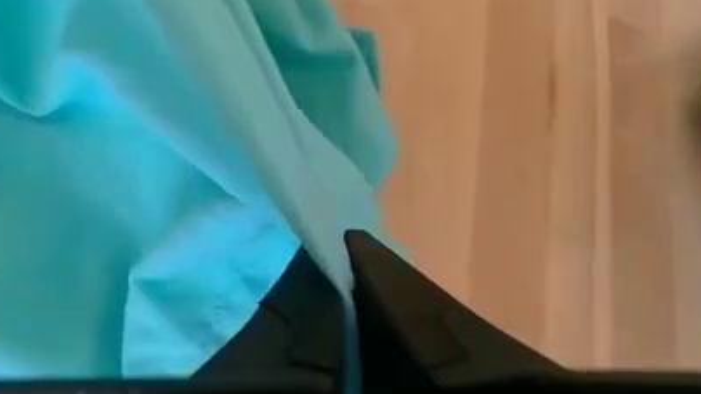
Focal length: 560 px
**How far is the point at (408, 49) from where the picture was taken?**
Approx. 30.9 cm.

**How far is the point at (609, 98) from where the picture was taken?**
Approx. 37.0 cm.

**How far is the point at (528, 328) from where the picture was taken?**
Approx. 30.8 cm.

